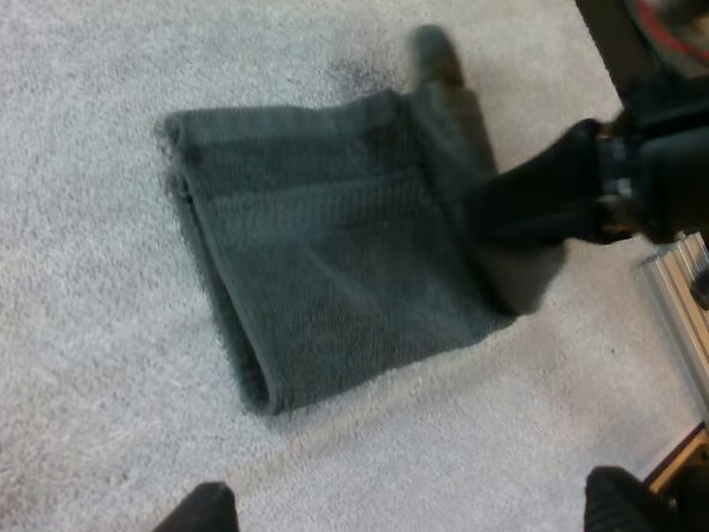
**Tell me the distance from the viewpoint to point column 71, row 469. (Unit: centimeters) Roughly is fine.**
24 centimeters

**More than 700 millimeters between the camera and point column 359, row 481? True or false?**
False

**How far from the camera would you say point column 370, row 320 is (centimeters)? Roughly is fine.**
32 centimeters

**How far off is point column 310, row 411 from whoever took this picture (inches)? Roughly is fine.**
12 inches

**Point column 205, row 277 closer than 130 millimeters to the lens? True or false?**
False

